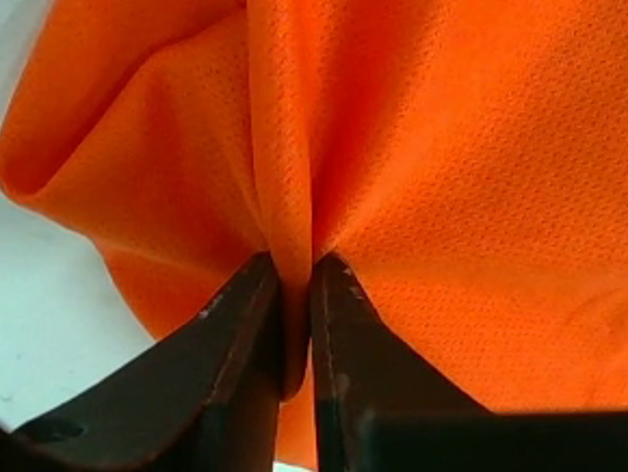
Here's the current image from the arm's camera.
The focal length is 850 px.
Question: Depth check: which is nearer the camera, the spot at pixel column 362, row 260 or the spot at pixel column 187, row 1? Use a full sentence.
Answer: The spot at pixel column 362, row 260 and the spot at pixel column 187, row 1 differ in depth, and the closer of them is the spot at pixel column 187, row 1.

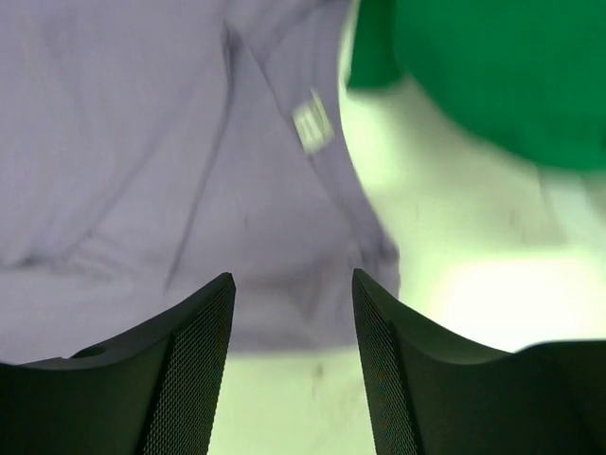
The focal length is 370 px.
Question: Depth check: which is nearer the camera, the spot at pixel column 458, row 57 or the spot at pixel column 25, row 172? Use a full sentence.
Answer: The spot at pixel column 458, row 57 and the spot at pixel column 25, row 172 differ in depth, and the closer of them is the spot at pixel column 458, row 57.

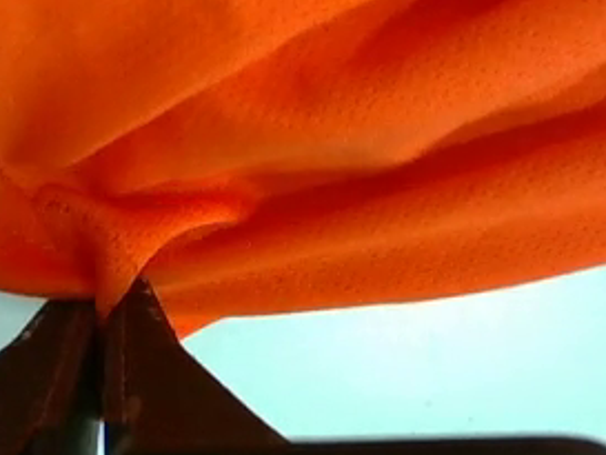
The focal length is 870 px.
Question: Depth check: which is nearer the camera, the spot at pixel column 451, row 27 or the spot at pixel column 89, row 360? Use a full sentence.
Answer: The spot at pixel column 451, row 27 and the spot at pixel column 89, row 360 differ in depth, and the closer of them is the spot at pixel column 89, row 360.

